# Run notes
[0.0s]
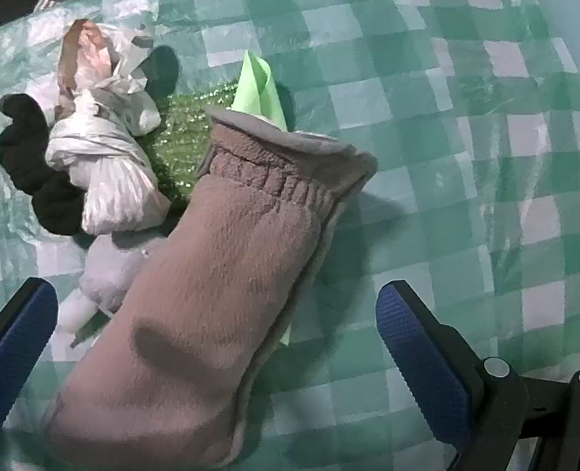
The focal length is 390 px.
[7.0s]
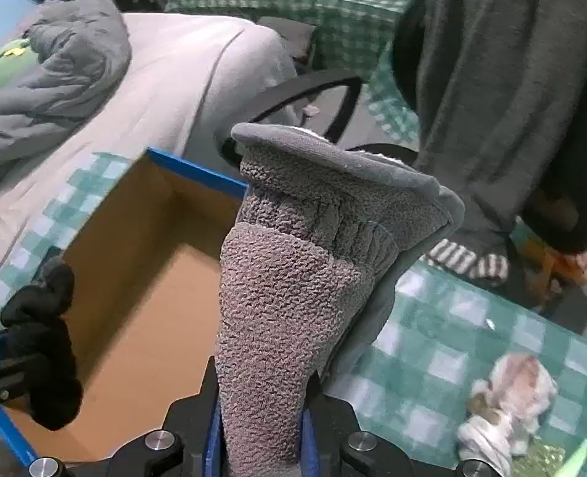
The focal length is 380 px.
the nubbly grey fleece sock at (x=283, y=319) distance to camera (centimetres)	9.8
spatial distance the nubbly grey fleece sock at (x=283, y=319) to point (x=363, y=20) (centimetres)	149.7
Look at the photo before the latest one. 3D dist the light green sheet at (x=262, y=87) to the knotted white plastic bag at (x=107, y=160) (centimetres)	9.3
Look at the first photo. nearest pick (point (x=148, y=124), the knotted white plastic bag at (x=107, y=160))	knotted white plastic bag at (x=107, y=160)
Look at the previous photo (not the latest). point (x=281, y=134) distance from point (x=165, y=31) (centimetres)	15.9
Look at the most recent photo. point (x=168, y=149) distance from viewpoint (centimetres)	95.9
